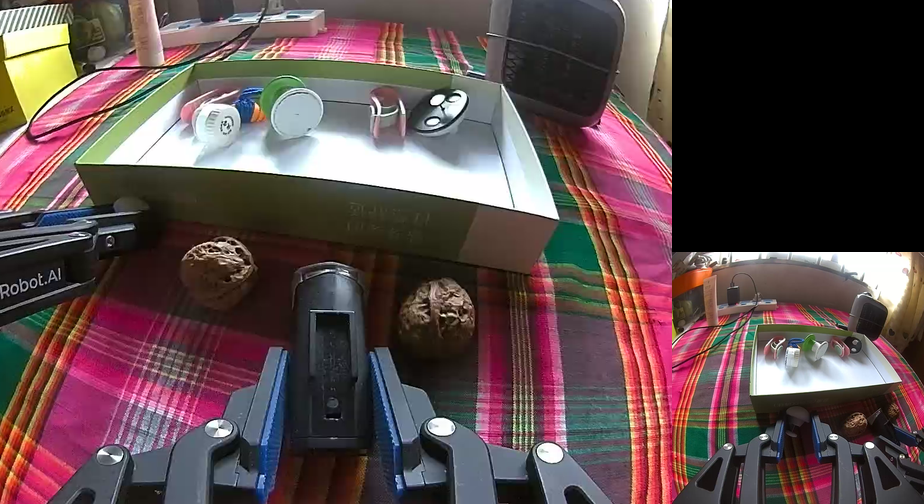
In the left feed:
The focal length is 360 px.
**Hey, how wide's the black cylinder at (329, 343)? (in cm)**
2.4 centimeters

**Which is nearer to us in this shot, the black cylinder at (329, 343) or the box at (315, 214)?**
The black cylinder, I think.

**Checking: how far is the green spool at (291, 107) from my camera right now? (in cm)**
20.6 centimeters, roughly.

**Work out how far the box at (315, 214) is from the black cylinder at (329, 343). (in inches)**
The distance is about 2.5 inches.

